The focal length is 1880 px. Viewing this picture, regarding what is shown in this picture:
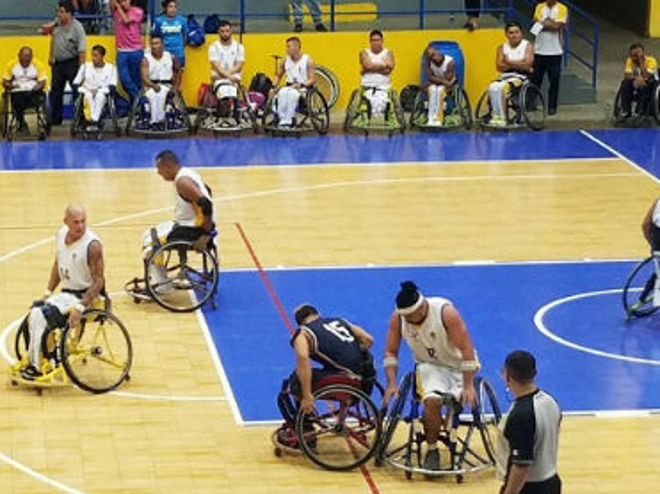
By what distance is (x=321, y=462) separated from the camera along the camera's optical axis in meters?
14.4

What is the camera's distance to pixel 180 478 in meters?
14.3

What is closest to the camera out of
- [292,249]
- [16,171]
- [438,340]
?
[438,340]

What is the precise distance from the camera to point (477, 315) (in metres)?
18.5

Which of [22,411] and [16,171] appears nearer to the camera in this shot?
[22,411]

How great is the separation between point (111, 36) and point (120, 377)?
500 inches

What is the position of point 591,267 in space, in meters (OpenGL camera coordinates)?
(2.80, -0.22, -20.26)

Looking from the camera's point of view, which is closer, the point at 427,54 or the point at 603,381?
the point at 603,381

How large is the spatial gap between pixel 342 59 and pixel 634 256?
30.2 feet

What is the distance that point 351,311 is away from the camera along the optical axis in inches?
729

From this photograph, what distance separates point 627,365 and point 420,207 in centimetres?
617

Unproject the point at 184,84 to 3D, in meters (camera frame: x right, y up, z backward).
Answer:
(-2.20, 2.46, -28.41)

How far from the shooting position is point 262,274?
781 inches

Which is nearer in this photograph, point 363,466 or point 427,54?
point 363,466

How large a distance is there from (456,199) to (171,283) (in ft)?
18.3

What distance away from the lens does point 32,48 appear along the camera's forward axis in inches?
1102

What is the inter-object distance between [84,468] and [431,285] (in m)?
6.00

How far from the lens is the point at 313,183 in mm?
23990

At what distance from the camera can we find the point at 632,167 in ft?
82.7

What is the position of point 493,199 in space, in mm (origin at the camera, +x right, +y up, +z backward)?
(2010, 579, -23225)

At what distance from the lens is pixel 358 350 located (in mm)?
14417

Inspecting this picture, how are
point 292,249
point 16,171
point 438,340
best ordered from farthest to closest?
point 16,171 → point 292,249 → point 438,340

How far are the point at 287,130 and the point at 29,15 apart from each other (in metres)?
6.27
